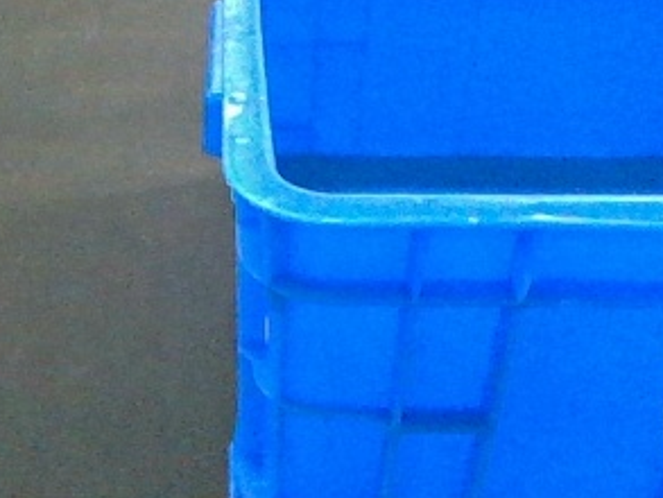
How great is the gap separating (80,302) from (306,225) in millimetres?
256

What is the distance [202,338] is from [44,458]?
102 millimetres

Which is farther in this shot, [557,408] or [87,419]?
[87,419]

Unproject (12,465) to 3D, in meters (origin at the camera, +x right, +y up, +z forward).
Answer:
(-0.133, -0.091, 0.369)

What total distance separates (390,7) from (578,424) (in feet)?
1.017

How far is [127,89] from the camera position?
2.299 feet

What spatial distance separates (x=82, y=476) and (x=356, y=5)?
30.7cm

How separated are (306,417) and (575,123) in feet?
1.181

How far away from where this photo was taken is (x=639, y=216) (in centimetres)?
24.0

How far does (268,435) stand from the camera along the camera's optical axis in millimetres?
299

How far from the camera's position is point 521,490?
0.311m

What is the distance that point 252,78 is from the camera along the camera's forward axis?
1.003 ft

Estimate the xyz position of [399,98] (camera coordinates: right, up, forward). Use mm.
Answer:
(40, 92, 565)

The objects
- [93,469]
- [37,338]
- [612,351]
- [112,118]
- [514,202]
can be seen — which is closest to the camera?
[514,202]

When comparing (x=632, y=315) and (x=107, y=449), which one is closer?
(x=632, y=315)

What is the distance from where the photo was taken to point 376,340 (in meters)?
0.270

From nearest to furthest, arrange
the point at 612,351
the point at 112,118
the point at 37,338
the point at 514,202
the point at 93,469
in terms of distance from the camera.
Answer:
1. the point at 514,202
2. the point at 612,351
3. the point at 93,469
4. the point at 37,338
5. the point at 112,118

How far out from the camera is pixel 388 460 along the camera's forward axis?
0.294m

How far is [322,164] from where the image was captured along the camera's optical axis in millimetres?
576

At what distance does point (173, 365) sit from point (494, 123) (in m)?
0.266

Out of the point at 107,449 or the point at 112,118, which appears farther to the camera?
the point at 112,118

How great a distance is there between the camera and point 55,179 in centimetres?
57.1

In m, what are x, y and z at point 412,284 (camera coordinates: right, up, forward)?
(0.021, -0.009, 0.253)
